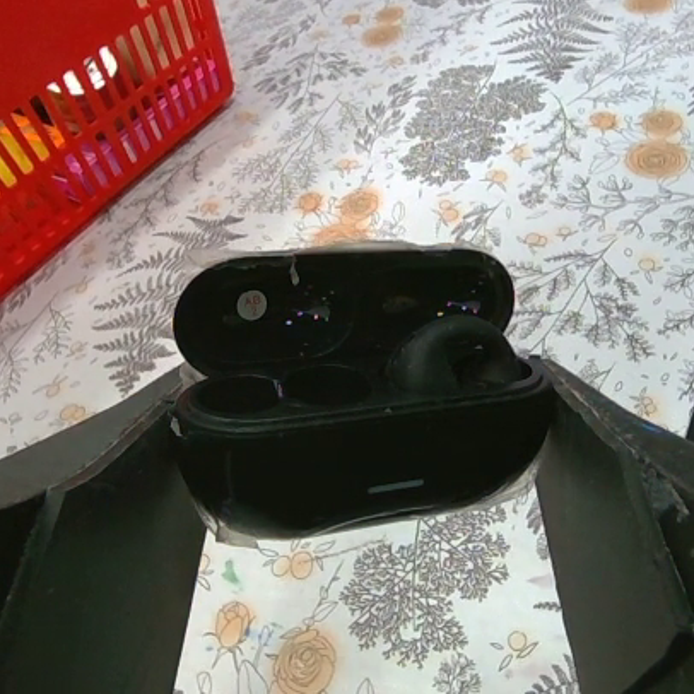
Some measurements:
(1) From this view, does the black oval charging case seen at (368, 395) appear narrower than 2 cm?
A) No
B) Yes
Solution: A
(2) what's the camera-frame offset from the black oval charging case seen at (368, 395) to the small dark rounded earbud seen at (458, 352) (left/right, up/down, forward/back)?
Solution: 1.6 cm to the right, 0.7 cm up and 0.7 cm forward
